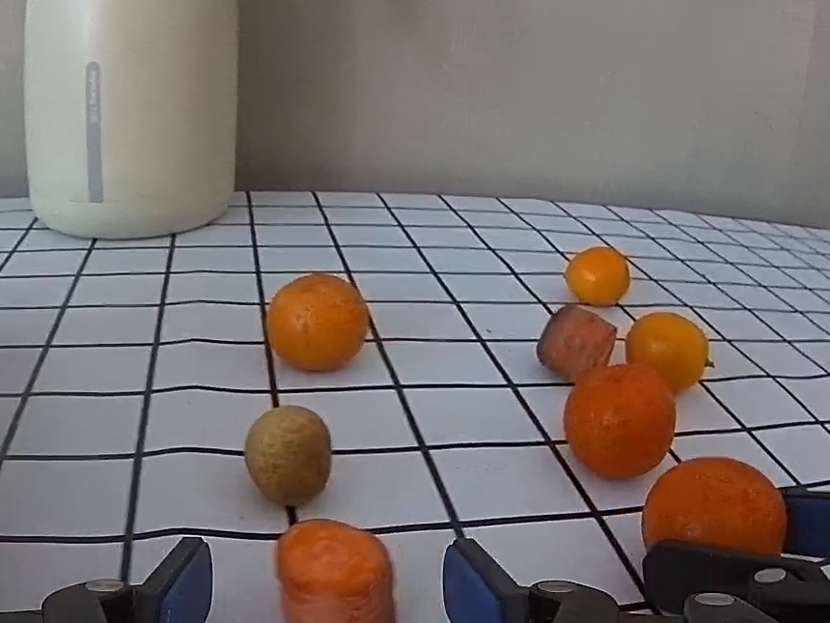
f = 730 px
estimated width of the small round brownish fruit ... 2.5 cm
farther item, the counter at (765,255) vs the cut orange carrot chunk ... the counter
distance from camera to the small round brownish fruit ... 20.1 cm
